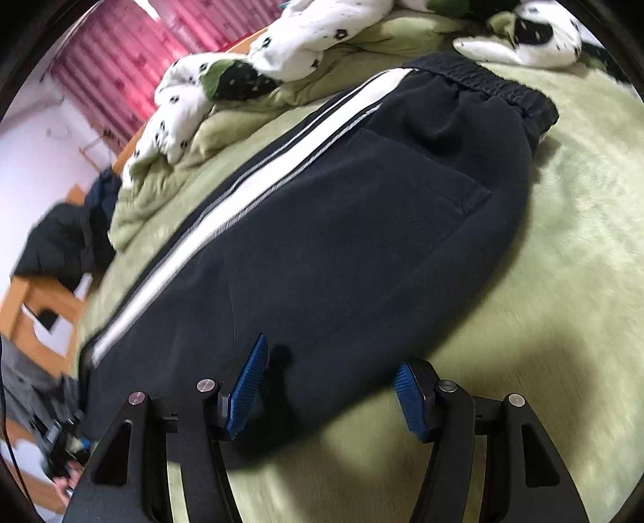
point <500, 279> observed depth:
0.100 m
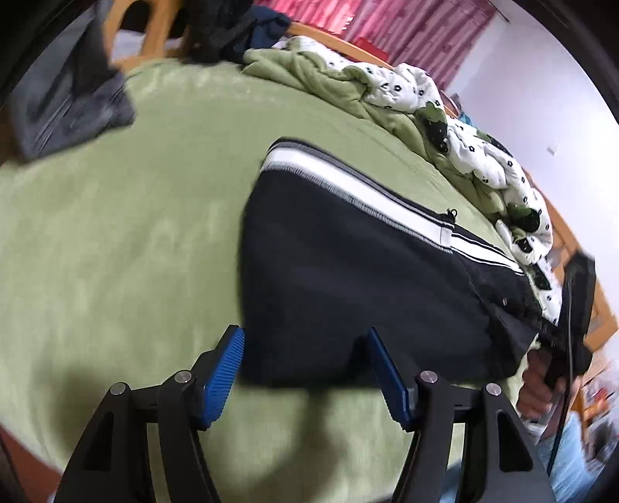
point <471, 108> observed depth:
1.558 m
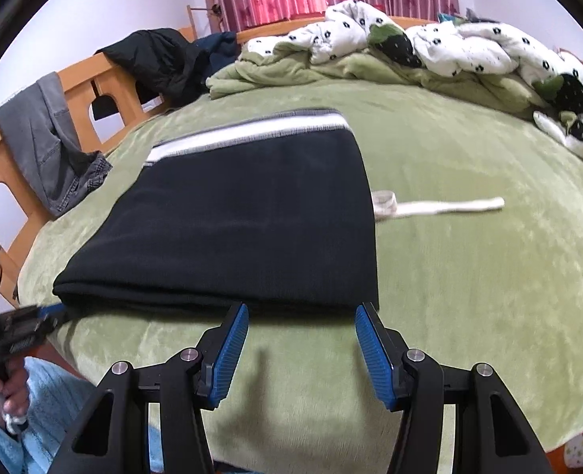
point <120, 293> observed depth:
0.166 m
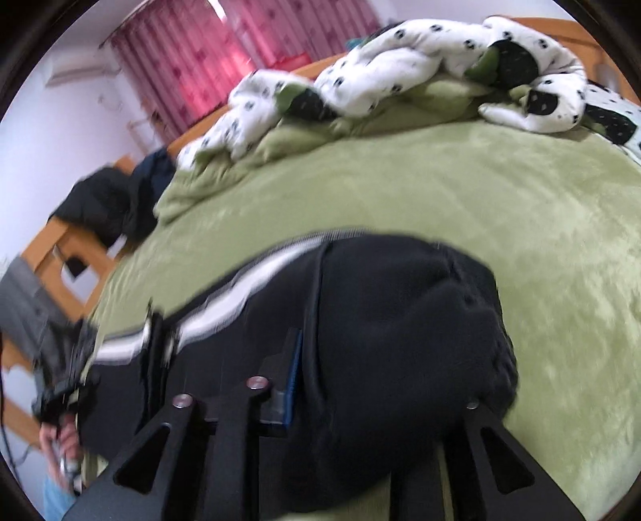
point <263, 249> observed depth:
0.362 m
